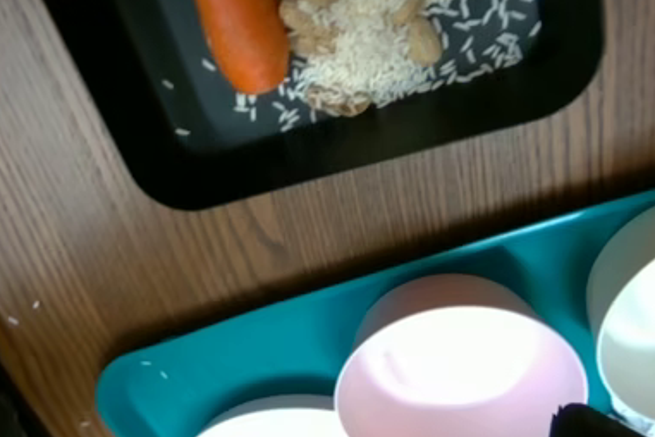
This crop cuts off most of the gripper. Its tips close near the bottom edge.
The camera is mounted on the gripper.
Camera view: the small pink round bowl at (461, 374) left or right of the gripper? Right
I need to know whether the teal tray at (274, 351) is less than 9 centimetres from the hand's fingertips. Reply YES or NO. NO
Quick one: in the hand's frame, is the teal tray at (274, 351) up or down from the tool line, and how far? Down: 13.7 centimetres
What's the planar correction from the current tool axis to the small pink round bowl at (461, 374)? Right: 10.0 centimetres, then down: 14.2 centimetres
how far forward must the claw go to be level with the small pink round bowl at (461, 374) Around 17.7 centimetres
